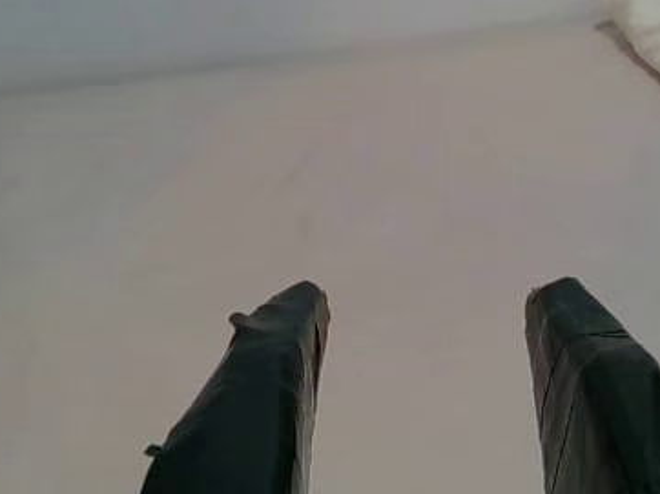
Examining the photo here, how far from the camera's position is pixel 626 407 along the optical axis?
0.071 metres

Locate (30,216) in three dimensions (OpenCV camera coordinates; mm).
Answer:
(-306, -32, 764)

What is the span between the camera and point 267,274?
629 millimetres

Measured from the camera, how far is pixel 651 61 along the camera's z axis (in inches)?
30.87

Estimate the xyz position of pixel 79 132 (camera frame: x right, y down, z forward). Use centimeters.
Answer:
(-28.9, -13.3, 85.9)

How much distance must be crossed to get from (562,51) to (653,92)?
13.0cm

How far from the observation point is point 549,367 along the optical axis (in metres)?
0.092

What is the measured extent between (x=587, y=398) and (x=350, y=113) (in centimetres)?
75.2

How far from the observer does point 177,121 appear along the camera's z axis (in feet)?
2.778

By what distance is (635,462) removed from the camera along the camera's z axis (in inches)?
2.62

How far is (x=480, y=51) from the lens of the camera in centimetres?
87.8

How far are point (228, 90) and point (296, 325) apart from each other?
2.727 ft

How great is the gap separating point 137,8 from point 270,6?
161 millimetres

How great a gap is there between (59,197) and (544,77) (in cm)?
54.1

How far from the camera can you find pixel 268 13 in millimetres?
899

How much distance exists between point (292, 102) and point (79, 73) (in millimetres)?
299

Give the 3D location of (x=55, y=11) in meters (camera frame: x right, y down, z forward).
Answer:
(-0.333, -0.286, 0.897)

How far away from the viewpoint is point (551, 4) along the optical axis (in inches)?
35.30
